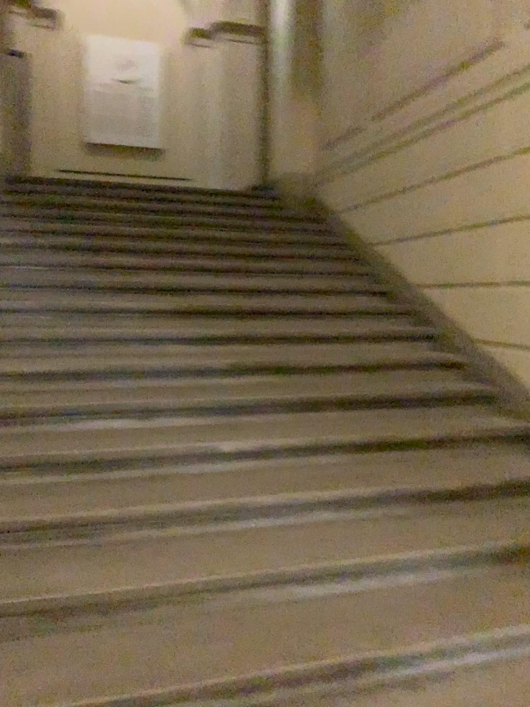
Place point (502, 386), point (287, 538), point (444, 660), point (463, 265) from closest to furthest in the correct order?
point (444, 660), point (287, 538), point (502, 386), point (463, 265)

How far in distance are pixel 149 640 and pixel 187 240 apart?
3328 millimetres

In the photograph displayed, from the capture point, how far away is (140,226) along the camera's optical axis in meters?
4.76

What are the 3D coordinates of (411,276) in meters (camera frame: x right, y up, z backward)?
(1.05, 0.54, -4.27)

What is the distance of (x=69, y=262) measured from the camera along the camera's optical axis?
412cm

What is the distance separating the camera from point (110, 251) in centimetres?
433

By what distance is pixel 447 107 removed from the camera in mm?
3885

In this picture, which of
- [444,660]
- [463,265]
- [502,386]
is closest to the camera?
[444,660]

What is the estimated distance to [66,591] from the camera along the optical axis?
1.86 meters

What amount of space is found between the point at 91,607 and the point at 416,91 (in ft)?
12.9

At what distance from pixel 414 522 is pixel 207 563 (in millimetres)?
881

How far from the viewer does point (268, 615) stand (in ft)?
6.34

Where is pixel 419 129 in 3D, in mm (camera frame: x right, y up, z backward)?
(1089, 1571, -4195)

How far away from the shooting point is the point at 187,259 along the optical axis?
4316mm

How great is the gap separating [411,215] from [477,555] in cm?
268

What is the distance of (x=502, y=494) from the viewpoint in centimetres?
261

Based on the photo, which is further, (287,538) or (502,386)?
(502,386)

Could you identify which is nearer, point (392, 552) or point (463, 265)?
point (392, 552)

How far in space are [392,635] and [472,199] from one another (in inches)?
105

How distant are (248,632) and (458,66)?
3.56m

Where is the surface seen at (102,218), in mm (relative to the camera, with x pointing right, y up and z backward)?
(-1343, 1091, -4844)

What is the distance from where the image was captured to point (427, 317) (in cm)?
399
